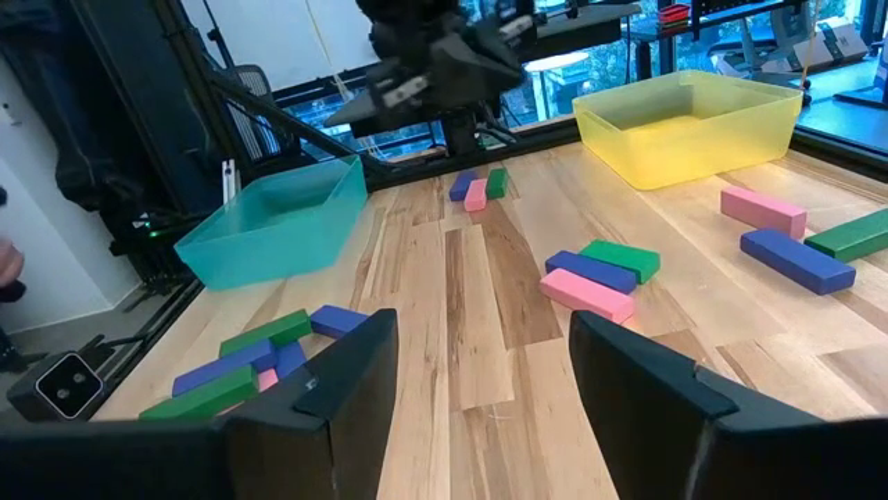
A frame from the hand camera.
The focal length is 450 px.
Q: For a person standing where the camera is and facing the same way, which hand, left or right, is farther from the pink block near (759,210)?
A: left
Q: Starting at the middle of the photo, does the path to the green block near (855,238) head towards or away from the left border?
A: away from
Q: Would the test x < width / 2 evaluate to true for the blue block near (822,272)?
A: no
